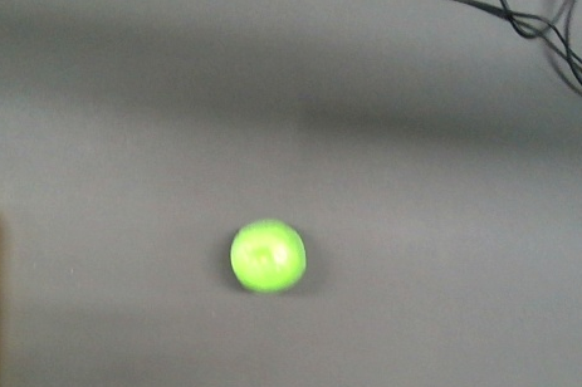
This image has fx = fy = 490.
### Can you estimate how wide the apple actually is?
7.6 cm

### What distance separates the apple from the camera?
46.3 cm

